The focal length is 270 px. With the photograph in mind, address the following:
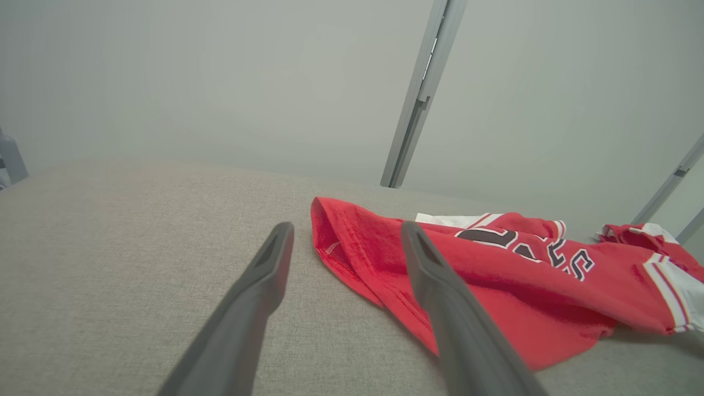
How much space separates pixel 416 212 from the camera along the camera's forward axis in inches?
15.60

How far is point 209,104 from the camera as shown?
0.62m

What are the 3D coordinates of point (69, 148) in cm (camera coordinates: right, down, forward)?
(-67.9, -10.3, 62.3)

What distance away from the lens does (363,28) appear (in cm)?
58.4

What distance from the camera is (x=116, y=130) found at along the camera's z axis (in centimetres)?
61.8

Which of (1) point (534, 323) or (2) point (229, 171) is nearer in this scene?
(1) point (534, 323)

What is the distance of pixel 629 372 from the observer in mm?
224

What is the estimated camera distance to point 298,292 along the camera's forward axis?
0.735ft

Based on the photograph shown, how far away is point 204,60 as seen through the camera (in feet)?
1.88

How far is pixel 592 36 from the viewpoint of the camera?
64.3cm

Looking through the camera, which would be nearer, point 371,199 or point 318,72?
point 371,199

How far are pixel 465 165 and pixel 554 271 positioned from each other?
0.60 m

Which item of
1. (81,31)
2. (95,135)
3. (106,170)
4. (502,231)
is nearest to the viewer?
(502,231)

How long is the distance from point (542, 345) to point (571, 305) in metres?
0.05

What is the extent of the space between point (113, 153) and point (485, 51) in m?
0.93

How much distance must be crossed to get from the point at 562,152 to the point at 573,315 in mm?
740

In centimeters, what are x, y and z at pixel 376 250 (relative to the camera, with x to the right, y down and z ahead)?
(2.3, 5.4, 24.9)

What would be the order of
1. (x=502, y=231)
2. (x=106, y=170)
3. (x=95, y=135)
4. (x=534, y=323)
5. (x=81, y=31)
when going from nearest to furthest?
(x=534, y=323) < (x=502, y=231) < (x=106, y=170) < (x=81, y=31) < (x=95, y=135)

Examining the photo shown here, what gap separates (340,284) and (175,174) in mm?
283

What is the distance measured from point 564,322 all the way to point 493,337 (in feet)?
0.83

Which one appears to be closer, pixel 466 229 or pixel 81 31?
pixel 466 229

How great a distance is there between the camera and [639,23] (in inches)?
24.94

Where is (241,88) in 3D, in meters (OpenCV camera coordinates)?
(-0.249, -0.233, 0.611)
